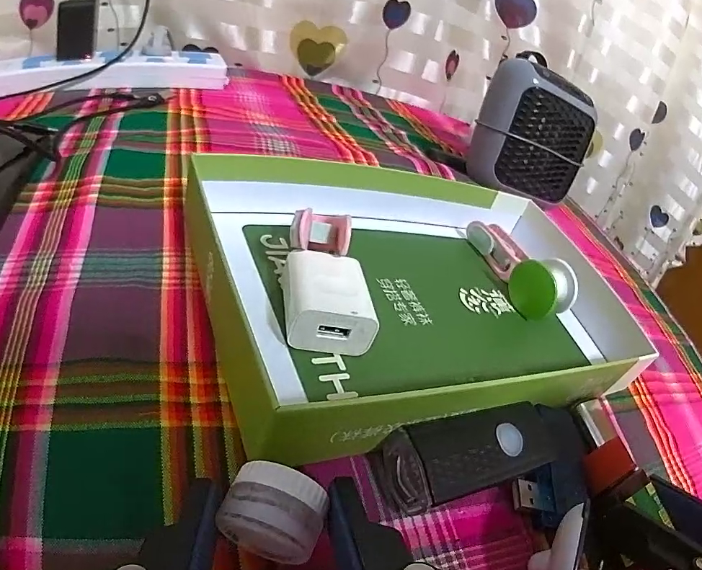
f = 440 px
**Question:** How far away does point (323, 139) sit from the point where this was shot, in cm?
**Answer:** 34.9 centimetres, roughly.

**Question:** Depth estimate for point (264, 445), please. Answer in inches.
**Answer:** Estimated at 4.4 inches.

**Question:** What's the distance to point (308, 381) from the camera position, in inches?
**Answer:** About 6.1 inches from the camera.

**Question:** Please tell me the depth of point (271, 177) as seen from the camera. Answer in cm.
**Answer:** 22.1 centimetres or so.

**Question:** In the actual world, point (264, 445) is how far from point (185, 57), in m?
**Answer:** Roughly 0.423 metres in a straight line.

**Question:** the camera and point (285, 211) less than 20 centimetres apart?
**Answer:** No

